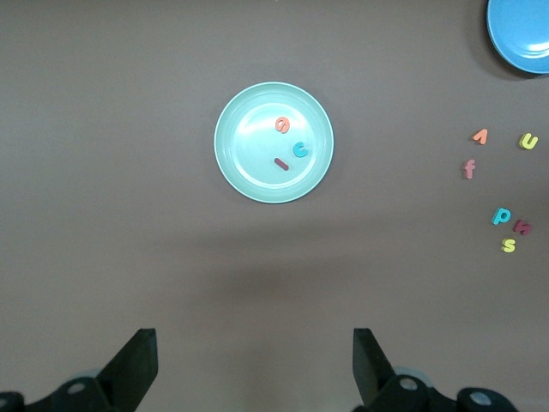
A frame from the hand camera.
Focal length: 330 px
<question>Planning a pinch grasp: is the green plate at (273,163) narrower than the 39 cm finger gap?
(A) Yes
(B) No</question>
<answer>(A)</answer>
